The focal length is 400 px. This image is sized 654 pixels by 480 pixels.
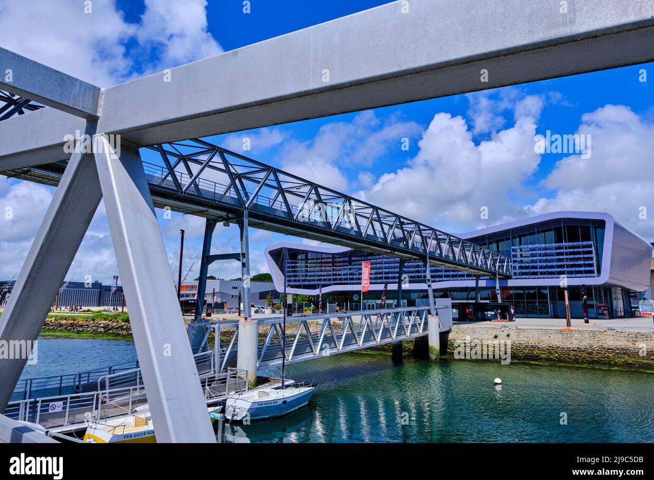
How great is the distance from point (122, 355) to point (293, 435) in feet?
92.2

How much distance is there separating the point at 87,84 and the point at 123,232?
1393mm

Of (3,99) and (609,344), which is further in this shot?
(609,344)

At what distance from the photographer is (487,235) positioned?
171 ft

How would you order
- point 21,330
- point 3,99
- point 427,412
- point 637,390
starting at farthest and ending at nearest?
1. point 637,390
2. point 427,412
3. point 3,99
4. point 21,330

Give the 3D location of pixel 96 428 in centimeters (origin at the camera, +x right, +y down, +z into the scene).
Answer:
(-654, 535, 1150)

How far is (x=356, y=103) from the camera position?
262 centimetres

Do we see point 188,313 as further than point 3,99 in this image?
Yes

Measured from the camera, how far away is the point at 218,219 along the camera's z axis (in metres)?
19.0

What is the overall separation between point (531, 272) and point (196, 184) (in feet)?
148

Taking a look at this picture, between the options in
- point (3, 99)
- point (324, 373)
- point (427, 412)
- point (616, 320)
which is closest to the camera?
point (3, 99)

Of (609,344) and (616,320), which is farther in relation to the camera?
(616,320)

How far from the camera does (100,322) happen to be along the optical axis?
59.0 meters

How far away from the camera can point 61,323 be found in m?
61.6

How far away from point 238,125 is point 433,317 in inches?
1219

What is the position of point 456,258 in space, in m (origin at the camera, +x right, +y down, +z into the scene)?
(13.65, 1.92, 42.78)

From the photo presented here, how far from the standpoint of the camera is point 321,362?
98.1ft

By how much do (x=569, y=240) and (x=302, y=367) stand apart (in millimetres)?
35822

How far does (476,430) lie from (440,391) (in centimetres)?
587

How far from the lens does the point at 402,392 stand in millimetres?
20906

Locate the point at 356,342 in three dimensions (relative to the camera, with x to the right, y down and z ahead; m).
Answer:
(1.68, 5.86, 23.24)

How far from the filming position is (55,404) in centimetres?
1191

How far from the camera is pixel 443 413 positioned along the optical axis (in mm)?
17092
